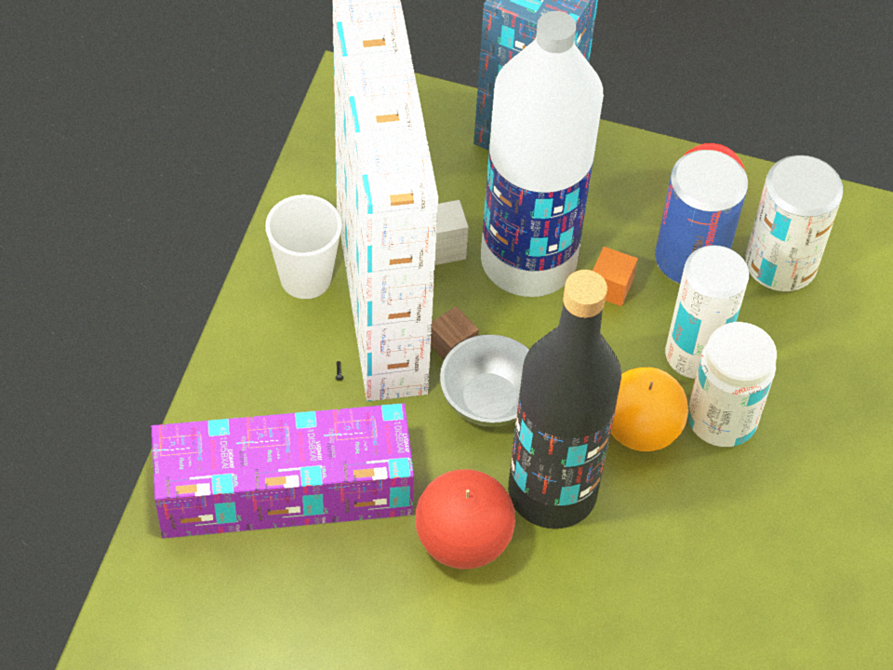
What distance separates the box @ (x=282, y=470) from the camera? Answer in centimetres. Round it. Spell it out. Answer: one hundred sixty centimetres
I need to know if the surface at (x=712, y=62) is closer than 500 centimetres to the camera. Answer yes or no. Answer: yes
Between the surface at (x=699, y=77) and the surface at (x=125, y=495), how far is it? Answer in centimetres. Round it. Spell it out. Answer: one hundred eleven centimetres
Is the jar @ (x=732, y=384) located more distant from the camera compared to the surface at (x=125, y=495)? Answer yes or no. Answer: no
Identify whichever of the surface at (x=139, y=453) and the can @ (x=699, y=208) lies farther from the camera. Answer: the surface at (x=139, y=453)
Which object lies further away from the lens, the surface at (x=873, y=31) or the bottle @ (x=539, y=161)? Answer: the surface at (x=873, y=31)
